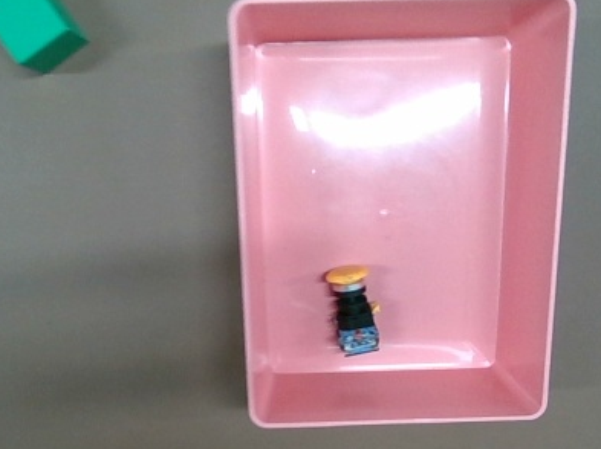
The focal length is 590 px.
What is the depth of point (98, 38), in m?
0.501
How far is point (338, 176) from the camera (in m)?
0.531
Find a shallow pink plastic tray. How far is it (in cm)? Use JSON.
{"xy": [399, 118], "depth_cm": 51.7}
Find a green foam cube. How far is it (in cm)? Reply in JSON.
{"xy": [26, 14], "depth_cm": 45.0}
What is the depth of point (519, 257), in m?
0.510
